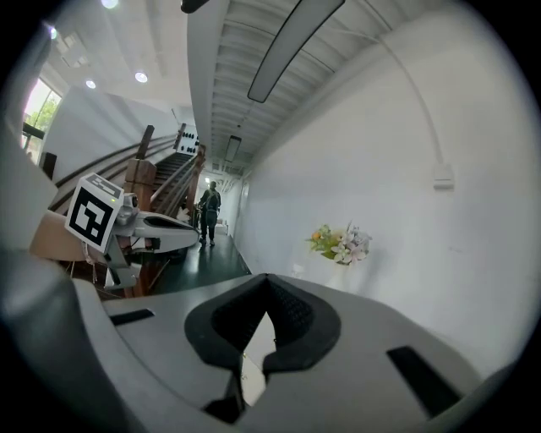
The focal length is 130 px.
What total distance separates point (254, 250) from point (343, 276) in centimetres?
176.2

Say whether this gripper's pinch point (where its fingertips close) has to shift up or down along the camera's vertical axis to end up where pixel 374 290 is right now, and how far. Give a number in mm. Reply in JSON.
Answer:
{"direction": "down", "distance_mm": 334}

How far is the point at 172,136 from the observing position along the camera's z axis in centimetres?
305.6

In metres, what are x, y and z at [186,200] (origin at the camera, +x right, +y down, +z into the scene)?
(-1.778, -0.212, 2.343)

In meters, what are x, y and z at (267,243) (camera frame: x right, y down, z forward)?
(-0.061, 0.421, 1.638)

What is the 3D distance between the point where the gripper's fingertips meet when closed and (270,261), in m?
1.496

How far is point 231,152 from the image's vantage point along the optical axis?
253.0cm

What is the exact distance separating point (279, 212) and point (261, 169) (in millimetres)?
1297

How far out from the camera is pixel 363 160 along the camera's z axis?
64.1cm

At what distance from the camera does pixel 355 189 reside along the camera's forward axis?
0.678m

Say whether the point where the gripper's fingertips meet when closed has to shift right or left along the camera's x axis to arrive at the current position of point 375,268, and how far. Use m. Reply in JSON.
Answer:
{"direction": "right", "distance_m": 0.515}

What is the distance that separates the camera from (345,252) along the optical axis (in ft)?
1.164

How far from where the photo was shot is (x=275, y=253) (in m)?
1.418

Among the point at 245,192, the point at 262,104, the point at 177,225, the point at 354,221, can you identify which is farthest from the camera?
the point at 245,192

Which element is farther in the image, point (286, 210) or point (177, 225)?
point (286, 210)

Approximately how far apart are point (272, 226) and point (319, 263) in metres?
0.859

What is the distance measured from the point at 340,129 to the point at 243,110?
1.608 meters

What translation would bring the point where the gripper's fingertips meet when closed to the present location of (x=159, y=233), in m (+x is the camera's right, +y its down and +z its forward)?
(-0.152, -0.021, 0.037)

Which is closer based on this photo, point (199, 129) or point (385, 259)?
point (385, 259)

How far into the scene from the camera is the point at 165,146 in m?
2.827

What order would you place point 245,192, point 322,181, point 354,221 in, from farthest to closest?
point 245,192 → point 322,181 → point 354,221

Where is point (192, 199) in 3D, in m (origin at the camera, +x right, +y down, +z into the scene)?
(-1.697, -0.253, 2.439)

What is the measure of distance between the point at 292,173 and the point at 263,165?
118.6 cm

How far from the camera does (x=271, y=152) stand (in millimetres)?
2076

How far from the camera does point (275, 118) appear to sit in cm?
181.5

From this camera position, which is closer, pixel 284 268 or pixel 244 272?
pixel 284 268

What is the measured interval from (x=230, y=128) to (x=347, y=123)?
220.3 cm
